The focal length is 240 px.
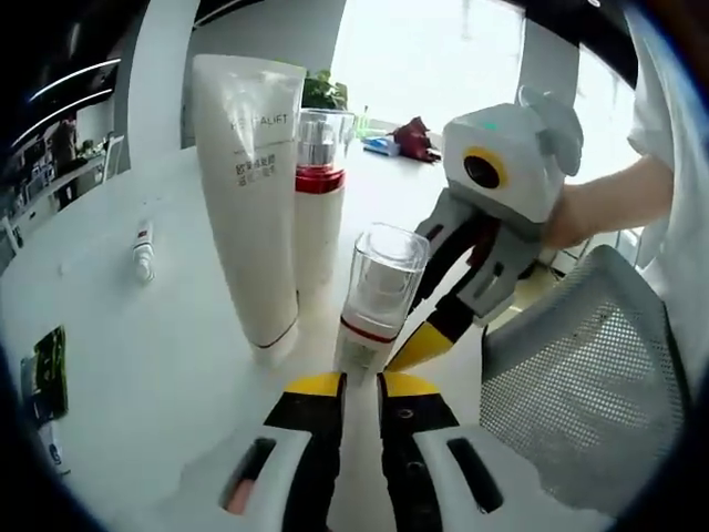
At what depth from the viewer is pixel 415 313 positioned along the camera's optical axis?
23.0 centimetres

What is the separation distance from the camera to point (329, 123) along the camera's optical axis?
114 mm

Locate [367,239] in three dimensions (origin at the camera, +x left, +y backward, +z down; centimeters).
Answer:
(-0.3, -8.6, -1.0)

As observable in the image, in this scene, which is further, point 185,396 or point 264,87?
point 185,396

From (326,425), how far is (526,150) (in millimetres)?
143

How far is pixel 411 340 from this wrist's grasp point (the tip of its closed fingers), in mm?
38

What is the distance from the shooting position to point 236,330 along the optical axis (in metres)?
0.18

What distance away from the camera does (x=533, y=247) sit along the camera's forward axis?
11.7cm

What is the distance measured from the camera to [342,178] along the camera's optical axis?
141 millimetres

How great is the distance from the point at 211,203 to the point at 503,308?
16.2 centimetres

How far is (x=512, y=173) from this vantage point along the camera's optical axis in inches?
3.60

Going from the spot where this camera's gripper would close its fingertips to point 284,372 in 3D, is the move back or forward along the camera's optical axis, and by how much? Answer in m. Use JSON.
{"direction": "forward", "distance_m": 0.033}

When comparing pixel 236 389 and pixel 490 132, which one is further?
pixel 236 389

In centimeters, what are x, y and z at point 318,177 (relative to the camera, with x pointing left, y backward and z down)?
(2.3, -12.4, -4.9)

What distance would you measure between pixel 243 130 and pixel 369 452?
0.614ft

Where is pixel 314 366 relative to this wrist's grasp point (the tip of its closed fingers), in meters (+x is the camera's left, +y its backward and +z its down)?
(0.032, -0.043, 0.027)

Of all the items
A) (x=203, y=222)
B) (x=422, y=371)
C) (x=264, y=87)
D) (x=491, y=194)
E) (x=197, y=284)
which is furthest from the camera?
(x=203, y=222)

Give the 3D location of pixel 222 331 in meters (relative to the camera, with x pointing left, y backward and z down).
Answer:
(0.118, -0.172, 0.057)

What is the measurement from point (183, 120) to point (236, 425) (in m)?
3.85

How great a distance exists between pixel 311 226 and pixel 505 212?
0.12 m

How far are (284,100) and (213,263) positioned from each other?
0.720 feet

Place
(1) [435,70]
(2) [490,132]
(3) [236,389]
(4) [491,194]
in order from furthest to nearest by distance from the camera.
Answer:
(1) [435,70]
(3) [236,389]
(4) [491,194]
(2) [490,132]

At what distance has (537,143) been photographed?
7.8 cm

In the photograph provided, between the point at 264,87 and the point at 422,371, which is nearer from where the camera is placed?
the point at 264,87

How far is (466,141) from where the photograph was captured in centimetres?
10.0

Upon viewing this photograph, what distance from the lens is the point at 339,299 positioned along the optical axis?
0.23 m

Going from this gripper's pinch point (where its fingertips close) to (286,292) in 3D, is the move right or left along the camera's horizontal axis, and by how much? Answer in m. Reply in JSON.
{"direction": "left", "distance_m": 0.040}
